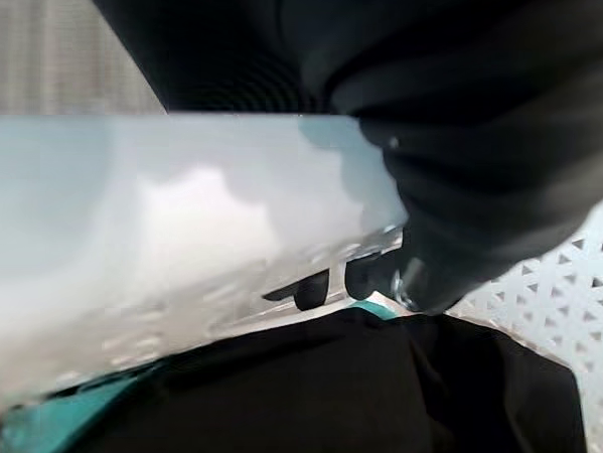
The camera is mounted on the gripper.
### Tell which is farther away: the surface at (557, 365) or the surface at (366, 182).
The surface at (557, 365).

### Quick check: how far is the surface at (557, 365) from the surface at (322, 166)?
About 6.8 inches.

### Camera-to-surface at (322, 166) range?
About 2.6 inches.

